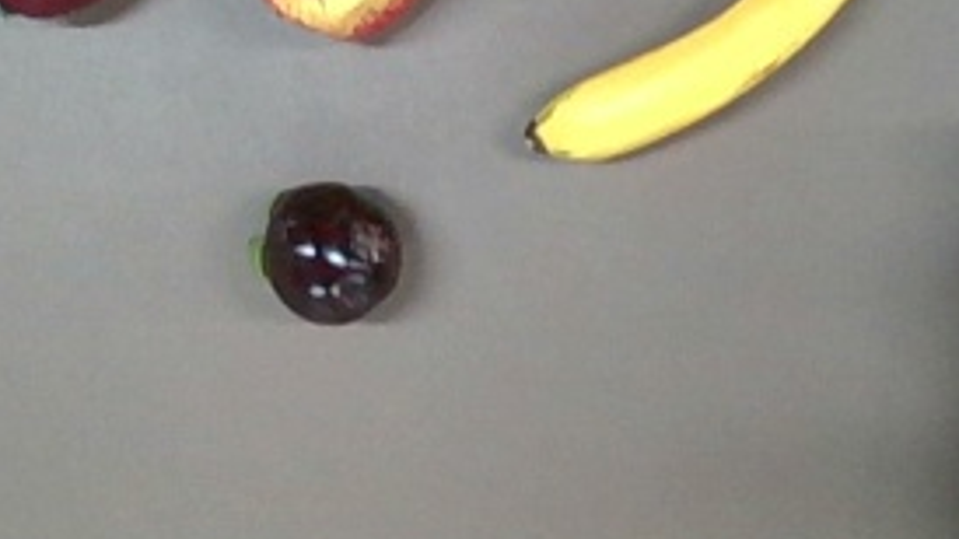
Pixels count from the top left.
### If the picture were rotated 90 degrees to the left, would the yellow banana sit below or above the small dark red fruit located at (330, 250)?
Above.

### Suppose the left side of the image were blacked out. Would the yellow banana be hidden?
No.

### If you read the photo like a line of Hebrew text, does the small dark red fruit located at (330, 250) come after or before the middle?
After.

